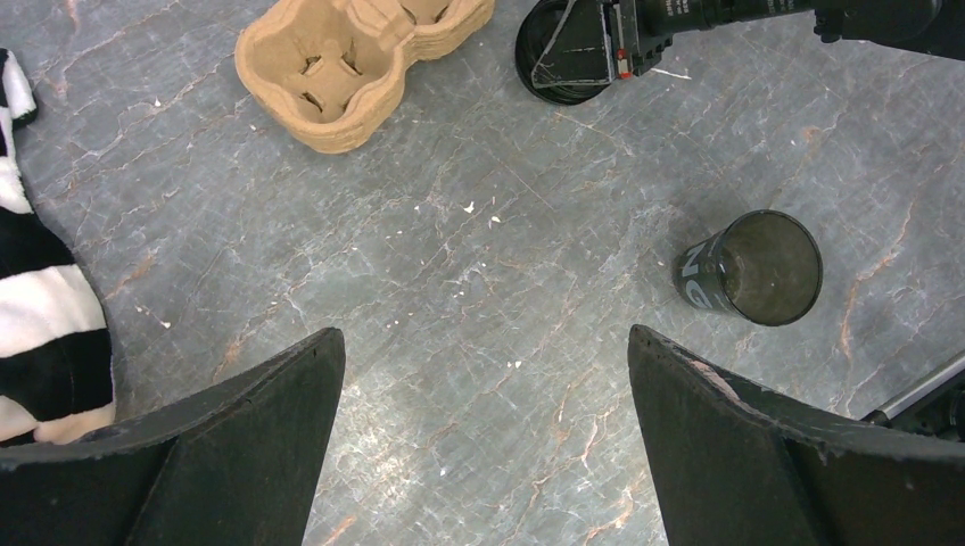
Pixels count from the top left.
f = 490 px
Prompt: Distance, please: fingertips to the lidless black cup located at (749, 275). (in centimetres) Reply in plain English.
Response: The straight-line distance between the gripper tips and the lidless black cup located at (749, 275) is 37 centimetres.

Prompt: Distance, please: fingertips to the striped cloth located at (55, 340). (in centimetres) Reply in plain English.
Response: The straight-line distance between the gripper tips and the striped cloth located at (55, 340) is 37 centimetres.

